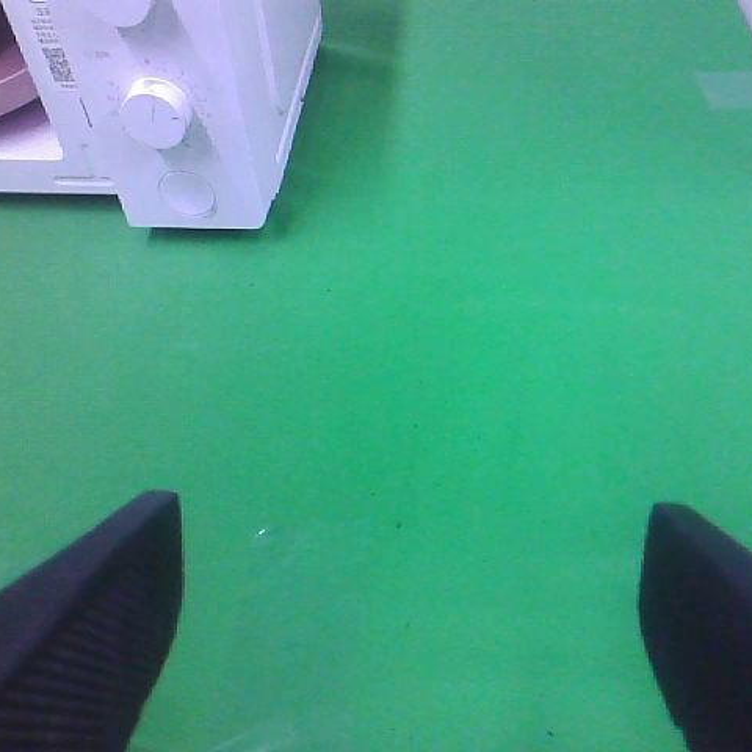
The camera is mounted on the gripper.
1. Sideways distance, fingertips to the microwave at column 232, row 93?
9.9 cm left.
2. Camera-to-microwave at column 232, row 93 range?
44.6 cm.
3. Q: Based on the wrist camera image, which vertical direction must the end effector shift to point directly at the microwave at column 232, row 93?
Up.
